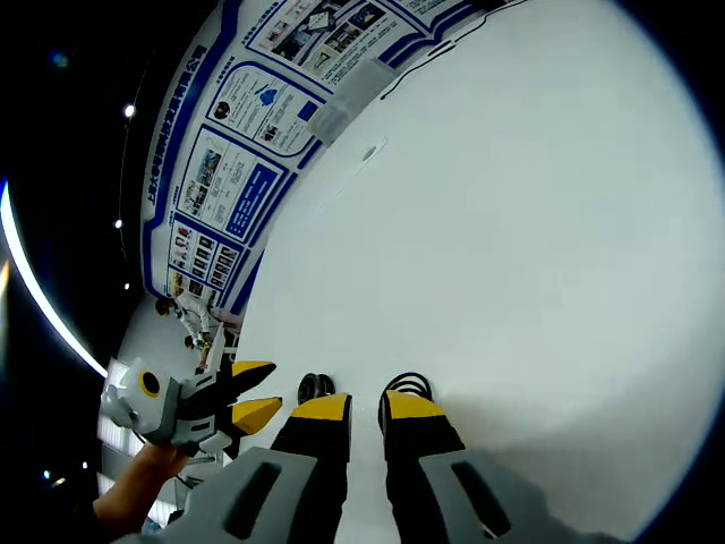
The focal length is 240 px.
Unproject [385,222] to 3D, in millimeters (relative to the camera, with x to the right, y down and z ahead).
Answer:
(21, -65, 261)

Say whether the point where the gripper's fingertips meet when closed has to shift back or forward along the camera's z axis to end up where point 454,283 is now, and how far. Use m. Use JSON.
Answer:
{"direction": "forward", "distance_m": 0.028}

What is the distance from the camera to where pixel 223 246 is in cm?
257.9

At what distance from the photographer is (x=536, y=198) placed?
0.121 m

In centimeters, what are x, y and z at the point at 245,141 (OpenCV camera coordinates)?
(-111.6, -128.0, 171.3)

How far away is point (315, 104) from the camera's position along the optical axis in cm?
157.8

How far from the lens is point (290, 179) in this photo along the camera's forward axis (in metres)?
2.103

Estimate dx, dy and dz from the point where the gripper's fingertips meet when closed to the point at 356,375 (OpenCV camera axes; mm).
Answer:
(-13, 18, 67)

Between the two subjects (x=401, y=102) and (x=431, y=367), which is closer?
(x=431, y=367)

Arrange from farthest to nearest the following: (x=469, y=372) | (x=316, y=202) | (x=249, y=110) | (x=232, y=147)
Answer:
(x=232, y=147), (x=249, y=110), (x=316, y=202), (x=469, y=372)

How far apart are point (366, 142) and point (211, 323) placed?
7.184 ft

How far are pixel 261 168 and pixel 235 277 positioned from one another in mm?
1672

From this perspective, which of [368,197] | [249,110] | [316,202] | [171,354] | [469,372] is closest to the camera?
[469,372]

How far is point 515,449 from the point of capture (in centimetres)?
7.6

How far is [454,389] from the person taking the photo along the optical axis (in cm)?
12.0

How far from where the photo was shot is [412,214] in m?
0.225

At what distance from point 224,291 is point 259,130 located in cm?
244.7

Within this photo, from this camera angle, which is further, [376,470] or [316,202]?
[316,202]

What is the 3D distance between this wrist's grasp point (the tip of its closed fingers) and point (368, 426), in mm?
56

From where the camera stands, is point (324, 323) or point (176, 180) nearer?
point (324, 323)

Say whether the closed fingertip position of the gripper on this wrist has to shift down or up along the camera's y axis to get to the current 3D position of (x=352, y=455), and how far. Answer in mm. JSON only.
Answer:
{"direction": "down", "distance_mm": 75}

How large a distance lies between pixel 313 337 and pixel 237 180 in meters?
2.371

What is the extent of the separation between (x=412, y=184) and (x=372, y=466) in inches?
10.69

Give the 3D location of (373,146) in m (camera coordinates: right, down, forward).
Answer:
(0.012, -0.272, 0.432)

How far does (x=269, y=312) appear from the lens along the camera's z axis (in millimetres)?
515

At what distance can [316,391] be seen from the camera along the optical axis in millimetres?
198

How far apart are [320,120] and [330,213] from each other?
2.298ft
